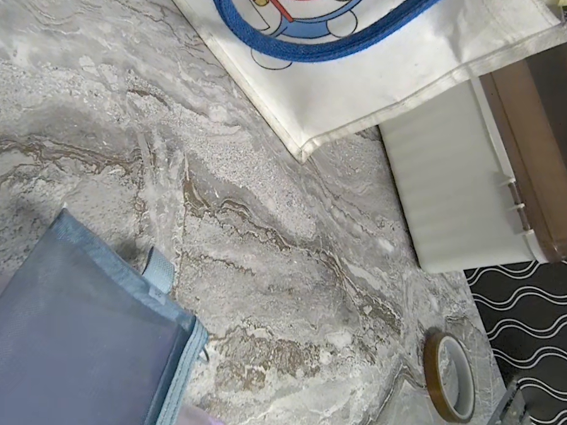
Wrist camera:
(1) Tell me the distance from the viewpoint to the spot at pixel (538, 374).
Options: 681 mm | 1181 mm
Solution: 681 mm
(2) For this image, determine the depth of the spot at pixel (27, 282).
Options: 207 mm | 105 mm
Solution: 207 mm
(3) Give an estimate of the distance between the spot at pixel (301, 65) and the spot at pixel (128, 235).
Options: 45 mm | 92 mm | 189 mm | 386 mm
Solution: 189 mm
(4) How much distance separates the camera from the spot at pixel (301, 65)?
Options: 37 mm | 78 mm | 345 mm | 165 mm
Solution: 345 mm
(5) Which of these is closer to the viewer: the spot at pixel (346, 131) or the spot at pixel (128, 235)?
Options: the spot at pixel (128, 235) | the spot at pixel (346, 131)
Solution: the spot at pixel (128, 235)
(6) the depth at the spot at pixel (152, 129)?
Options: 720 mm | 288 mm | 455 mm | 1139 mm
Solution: 288 mm
